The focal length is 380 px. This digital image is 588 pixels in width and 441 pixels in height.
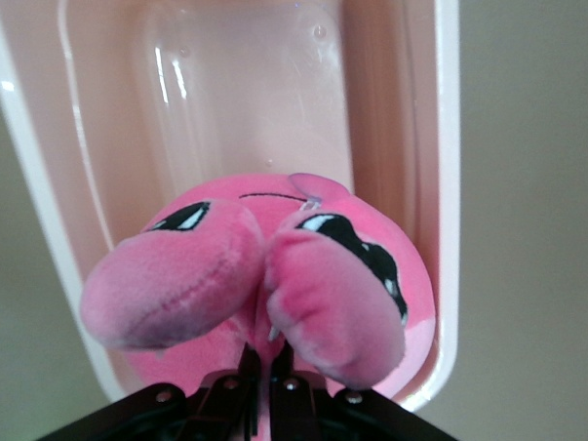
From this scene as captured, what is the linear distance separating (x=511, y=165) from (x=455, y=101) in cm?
17.6

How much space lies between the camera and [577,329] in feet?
1.278

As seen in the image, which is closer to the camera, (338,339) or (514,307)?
(338,339)

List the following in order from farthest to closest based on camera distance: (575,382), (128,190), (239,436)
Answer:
(575,382) > (128,190) > (239,436)

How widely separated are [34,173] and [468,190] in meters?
0.333

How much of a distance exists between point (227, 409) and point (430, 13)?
0.202m

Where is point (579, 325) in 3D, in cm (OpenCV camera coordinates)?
(29.9, 11.0, 38.8)

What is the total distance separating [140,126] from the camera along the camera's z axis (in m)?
0.319

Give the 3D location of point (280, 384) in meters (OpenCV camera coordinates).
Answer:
(-0.004, 0.051, 0.117)

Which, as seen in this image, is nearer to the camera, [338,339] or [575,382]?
[338,339]

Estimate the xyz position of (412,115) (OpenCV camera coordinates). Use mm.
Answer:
(83, -73, 263)

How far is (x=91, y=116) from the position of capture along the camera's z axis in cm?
25.4

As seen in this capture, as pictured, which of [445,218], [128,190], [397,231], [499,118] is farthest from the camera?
[499,118]

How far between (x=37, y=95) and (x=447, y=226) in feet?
0.792

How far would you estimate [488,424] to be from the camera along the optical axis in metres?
0.431

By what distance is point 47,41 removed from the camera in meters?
0.214

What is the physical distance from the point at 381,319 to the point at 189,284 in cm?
6.1

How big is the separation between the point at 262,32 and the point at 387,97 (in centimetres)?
11.6

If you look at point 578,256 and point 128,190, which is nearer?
point 128,190

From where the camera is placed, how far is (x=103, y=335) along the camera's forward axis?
11.2 centimetres

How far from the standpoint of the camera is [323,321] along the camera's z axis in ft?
0.378

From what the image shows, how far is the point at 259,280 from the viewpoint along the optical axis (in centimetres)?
13.6

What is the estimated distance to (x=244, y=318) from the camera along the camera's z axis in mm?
144
